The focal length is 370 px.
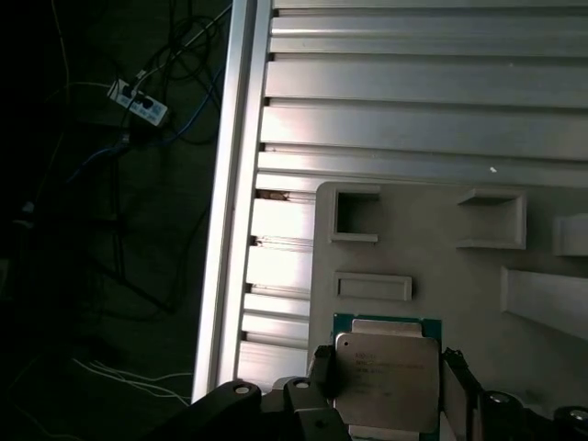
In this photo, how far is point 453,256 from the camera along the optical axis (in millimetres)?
271

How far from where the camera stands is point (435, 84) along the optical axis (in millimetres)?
289

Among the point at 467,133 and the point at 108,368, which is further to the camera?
the point at 108,368

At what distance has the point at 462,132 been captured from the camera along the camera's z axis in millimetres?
283

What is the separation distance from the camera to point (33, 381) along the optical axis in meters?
1.241

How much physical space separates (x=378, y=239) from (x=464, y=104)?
12.7 cm

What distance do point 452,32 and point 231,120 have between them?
0.634 ft

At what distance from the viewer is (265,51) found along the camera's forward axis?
313 millimetres

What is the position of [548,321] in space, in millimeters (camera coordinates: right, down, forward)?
(142, 52, 200)

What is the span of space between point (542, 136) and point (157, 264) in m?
1.116

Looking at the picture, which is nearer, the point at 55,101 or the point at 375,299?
the point at 375,299

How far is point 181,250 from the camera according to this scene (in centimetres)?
116.7

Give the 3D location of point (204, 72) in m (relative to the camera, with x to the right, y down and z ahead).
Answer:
(-0.290, -0.513, 1.194)

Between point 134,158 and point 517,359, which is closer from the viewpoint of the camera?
point 517,359

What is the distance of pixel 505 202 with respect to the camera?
248 millimetres

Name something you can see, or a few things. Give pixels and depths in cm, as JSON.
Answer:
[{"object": "cpu", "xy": [386, 362], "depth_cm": 15.3}, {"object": "grey parts fixture", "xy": [432, 266], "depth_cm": 27.3}]

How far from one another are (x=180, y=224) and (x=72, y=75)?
2.227 ft

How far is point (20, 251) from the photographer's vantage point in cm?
127.3
